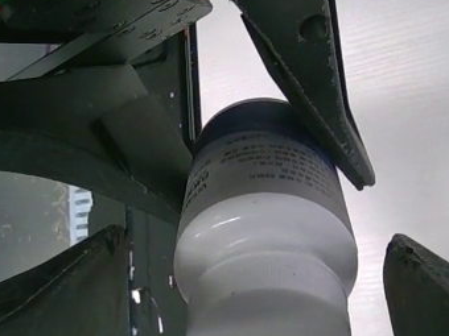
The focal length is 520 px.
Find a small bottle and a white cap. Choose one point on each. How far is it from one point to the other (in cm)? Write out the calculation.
Small bottle: at (266, 262), depth: about 11.6 cm
White cap: at (268, 318), depth: about 11.4 cm
Gap in the image plane: about 1.2 cm
Depth gap = 11.6 - 11.4 = 0.2 cm
Total distance = sqrt(gap in the image plane^2 + depth gap^2) = sqrt(1.2^2 + 0.2^2) = 1.2 cm
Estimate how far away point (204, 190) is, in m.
0.142
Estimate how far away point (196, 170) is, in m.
0.159
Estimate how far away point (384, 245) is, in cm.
36.0
